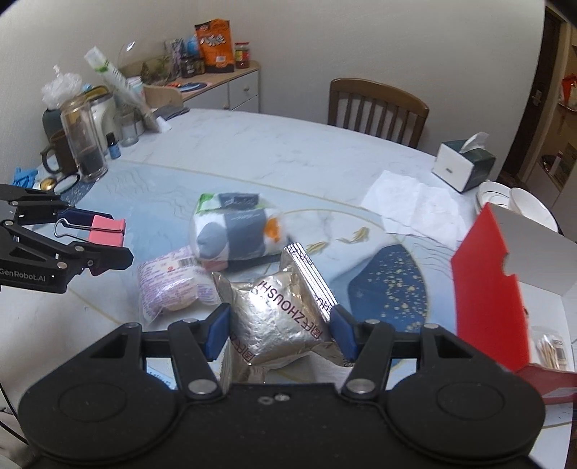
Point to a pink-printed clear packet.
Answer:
[170,285]

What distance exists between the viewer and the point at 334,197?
40.6cm

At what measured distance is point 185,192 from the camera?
406mm

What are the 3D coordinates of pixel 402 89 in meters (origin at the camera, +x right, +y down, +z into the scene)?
(0.524, -0.687, 0.951)

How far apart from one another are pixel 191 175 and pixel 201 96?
519mm

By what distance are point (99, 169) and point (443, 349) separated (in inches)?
23.33

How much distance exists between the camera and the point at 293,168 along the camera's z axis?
460 mm

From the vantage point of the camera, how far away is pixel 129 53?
25.78 inches

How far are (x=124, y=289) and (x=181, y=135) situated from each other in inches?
16.68

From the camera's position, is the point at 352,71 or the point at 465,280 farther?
the point at 352,71

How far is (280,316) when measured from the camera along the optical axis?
5.10 inches

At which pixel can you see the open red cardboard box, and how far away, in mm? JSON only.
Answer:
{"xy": [483, 296], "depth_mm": 217}

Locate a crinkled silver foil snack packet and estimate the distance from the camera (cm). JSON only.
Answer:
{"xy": [285, 318], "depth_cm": 13.0}

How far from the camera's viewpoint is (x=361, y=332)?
9.8 centimetres

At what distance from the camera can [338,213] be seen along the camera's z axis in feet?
1.249

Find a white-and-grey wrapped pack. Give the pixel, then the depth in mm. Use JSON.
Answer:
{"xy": [234, 231], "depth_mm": 270}

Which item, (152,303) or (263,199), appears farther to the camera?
(263,199)

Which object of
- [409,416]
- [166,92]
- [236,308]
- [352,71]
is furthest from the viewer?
[352,71]

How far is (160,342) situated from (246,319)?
5.4 centimetres

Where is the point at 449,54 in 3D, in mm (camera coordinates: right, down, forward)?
(697, -803, 742)

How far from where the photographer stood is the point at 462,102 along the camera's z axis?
86.4 centimetres
